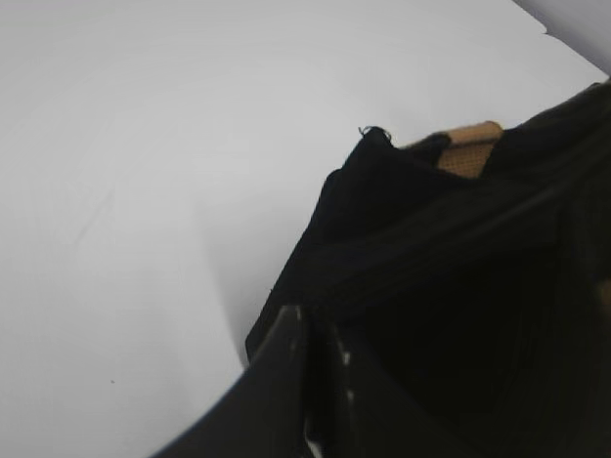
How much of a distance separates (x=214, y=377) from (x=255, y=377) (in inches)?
6.88

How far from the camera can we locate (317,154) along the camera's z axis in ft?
1.216

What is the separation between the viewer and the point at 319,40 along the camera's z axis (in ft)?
1.570

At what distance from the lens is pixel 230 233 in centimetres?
30.7

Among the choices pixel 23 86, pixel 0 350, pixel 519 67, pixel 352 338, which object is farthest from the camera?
pixel 519 67

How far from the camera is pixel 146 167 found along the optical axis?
32.7 centimetres

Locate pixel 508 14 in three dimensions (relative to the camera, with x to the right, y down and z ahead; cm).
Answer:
(25.7, -27.2, 60.3)

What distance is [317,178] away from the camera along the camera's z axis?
0.356m

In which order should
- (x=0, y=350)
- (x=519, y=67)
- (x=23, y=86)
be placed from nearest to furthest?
1. (x=0, y=350)
2. (x=23, y=86)
3. (x=519, y=67)

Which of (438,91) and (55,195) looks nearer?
(55,195)

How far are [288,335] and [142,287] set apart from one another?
7.59 inches

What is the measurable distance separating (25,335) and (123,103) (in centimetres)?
19.2

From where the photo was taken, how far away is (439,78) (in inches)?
18.67

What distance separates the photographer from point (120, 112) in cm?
35.7

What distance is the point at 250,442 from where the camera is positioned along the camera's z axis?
0.215ft

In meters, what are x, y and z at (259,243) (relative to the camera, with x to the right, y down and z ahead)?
(-0.029, 0.009, 0.307)

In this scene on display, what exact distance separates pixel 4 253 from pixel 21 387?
0.268 feet

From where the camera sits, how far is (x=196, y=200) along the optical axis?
0.317m

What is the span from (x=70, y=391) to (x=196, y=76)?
0.869 ft

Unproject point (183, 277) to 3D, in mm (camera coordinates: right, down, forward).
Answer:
(-71, 28, 281)

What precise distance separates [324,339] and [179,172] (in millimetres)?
252

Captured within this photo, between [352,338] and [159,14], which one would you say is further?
[159,14]
